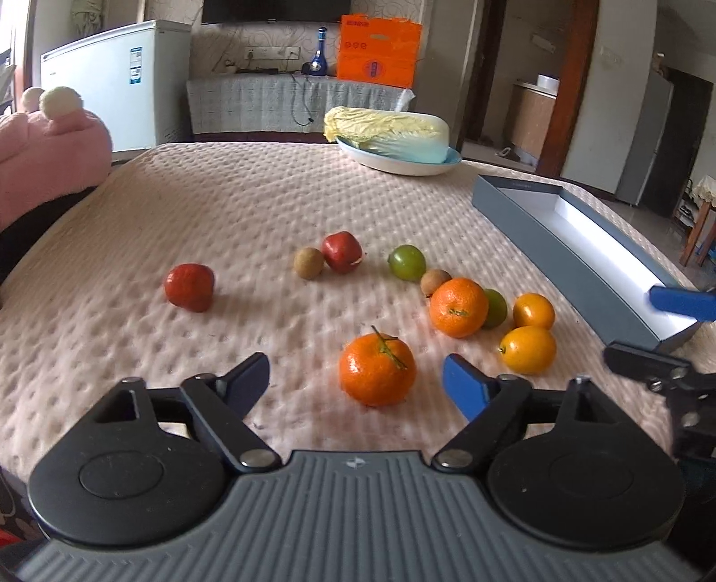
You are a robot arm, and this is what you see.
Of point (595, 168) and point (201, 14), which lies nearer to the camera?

Point (201, 14).

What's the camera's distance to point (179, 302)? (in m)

0.20 m.

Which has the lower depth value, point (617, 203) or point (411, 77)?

Point (411, 77).

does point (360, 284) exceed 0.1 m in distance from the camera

Yes.

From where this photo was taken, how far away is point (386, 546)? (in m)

0.04 m.

